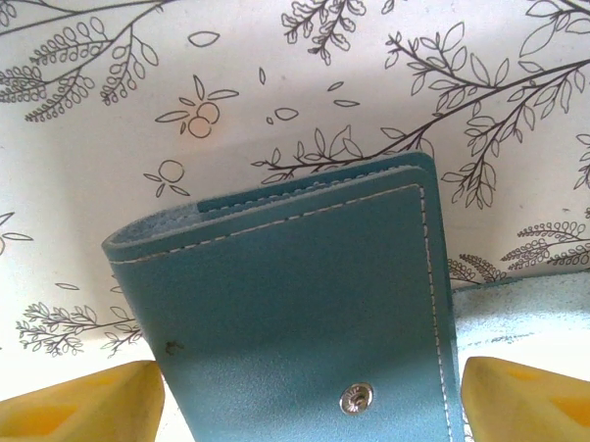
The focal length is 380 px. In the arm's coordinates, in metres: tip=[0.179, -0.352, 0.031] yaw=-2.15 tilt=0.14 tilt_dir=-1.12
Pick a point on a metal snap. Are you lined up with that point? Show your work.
Metal snap: at (356, 397)
Where the gripper would land: (312, 375)
Offset right in the picture ≈ 0.010 m
Offset up in the picture ≈ -0.005 m
Picture right, in the arm's axes = (cos(yaw), sin(yaw)) = (cos(-2.15), sin(-2.15)) = (-0.547, -0.837)
Picture up, in the arm's axes = (-sin(yaw), cos(yaw)) = (0.837, -0.547)
Move = offset right * picture right + offset up * picture up = 0.010 * (-0.547, -0.837) + (-0.005) * (0.837, -0.547) = (-0.010, -0.006) m
New position = tip + move = (0.179, -0.352) + (-0.010, -0.006) = (0.169, -0.358) m
Length of the move = sqrt((-0.010)^2 + (-0.006)^2) = 0.012 m
Lined up (within 0.02 m)? 0.012 < 0.02, so yes
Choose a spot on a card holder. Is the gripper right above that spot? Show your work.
Card holder: at (292, 284)
Where the gripper would land: (312, 375)
Offset right in the picture ≈ -0.004 m
Offset up in the picture ≈ 0.027 m
Picture right, in the arm's axes = (cos(yaw), sin(yaw)) = (cos(-2.15), sin(-2.15)) = (-0.547, -0.837)
Picture up, in the arm's axes = (-sin(yaw), cos(yaw)) = (0.837, -0.547)
Move = offset right * picture right + offset up * picture up = -0.004 * (-0.547, -0.837) + 0.027 * (0.837, -0.547) = (0.025, -0.011) m
New position = tip + move = (0.179, -0.352) + (0.025, -0.011) = (0.204, -0.363) m
Length of the move = sqrt(0.025^2 + (-0.011)^2) = 0.027 m
Lined up (within 0.02 m)? 0.027 >= 0.02, so no
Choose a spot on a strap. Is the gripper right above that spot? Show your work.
Strap: at (537, 299)
Where the gripper would land: (312, 375)
Offset right in the picture ≈ 0.066 m
Offset up in the picture ≈ 0.009 m
Picture right, in the arm's axes = (cos(yaw), sin(yaw)) = (cos(-2.15), sin(-2.15)) = (-0.547, -0.837)
Picture up, in the arm's axes = (-sin(yaw), cos(yaw)) = (0.837, -0.547)
Move = offset right * picture right + offset up * picture up = 0.066 * (-0.547, -0.837) + 0.009 * (0.837, -0.547) = (-0.029, -0.060) m
New position = tip + move = (0.179, -0.352) + (-0.029, -0.060) = (0.150, -0.412) m
Length of the move = sqrt((-0.029)^2 + (-0.060)^2) = 0.067 m
Lined up (within 0.02 m)? 0.067 >= 0.02, so no
